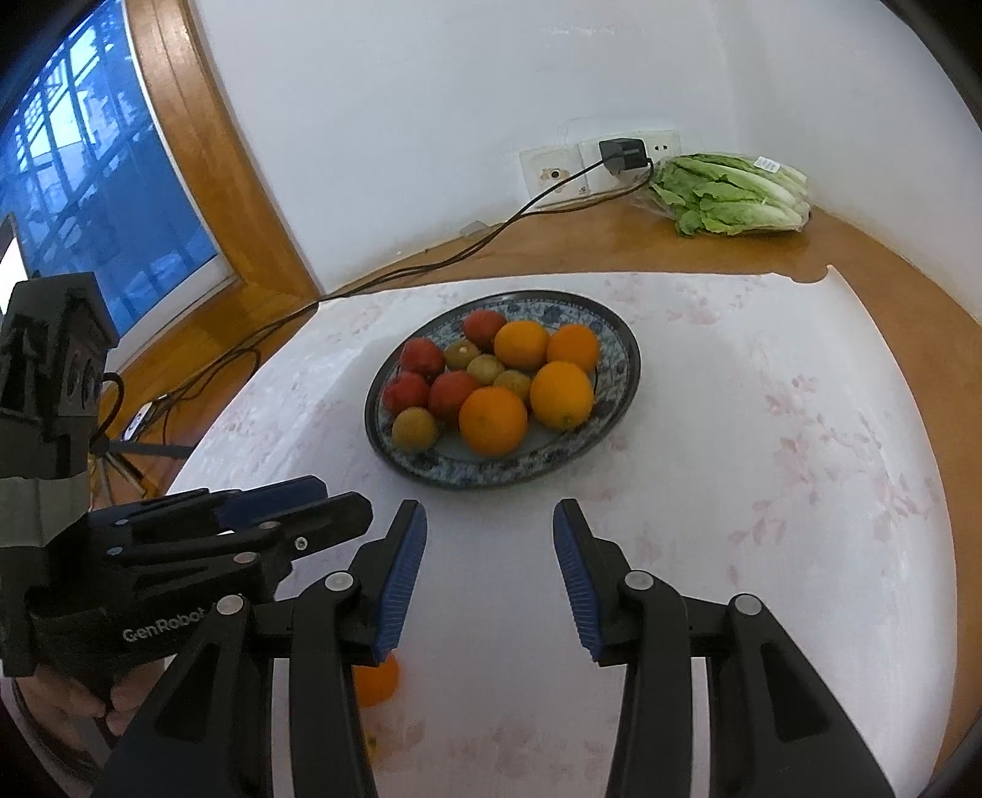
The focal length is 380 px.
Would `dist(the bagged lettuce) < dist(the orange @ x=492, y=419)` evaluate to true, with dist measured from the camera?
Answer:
no
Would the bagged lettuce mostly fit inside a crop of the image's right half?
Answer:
yes
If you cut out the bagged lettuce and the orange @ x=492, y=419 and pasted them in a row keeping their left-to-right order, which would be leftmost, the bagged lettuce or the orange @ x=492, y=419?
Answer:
the orange
